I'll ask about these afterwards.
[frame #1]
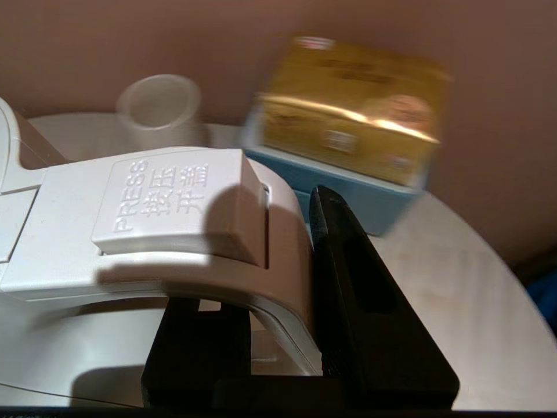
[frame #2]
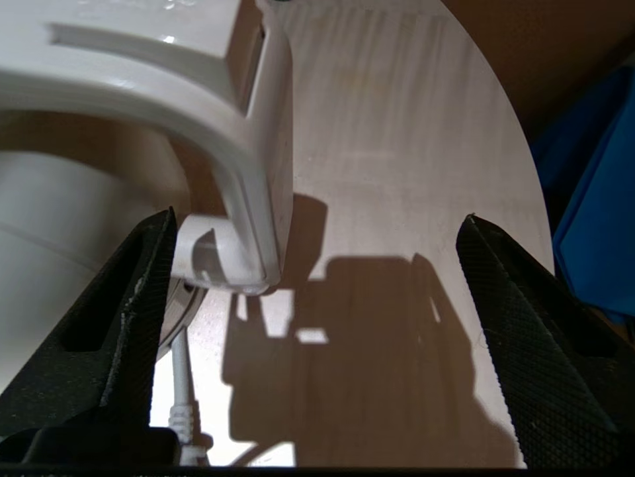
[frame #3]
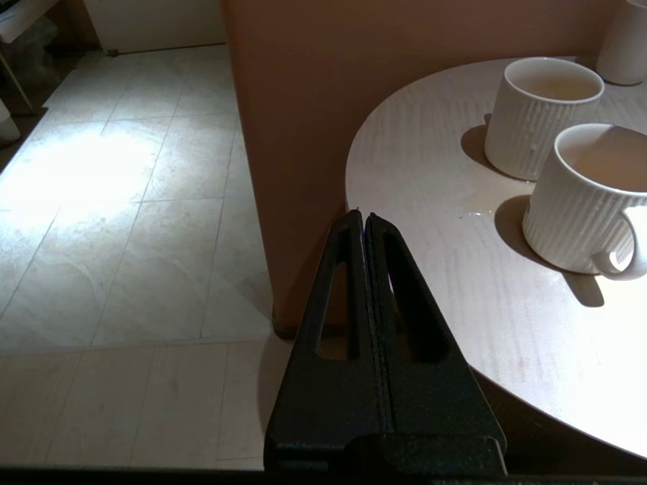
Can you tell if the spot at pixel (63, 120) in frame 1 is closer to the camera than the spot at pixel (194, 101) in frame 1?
No.
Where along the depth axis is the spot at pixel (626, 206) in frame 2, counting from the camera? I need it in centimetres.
46.0
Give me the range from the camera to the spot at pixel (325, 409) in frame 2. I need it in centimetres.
21.3
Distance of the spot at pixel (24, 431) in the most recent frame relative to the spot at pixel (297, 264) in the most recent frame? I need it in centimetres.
85.6
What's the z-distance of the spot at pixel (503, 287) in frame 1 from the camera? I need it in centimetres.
37.9
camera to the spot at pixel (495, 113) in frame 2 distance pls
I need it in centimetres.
27.4
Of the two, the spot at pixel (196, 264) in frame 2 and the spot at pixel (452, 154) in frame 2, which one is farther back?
spot at pixel (452, 154) in frame 2
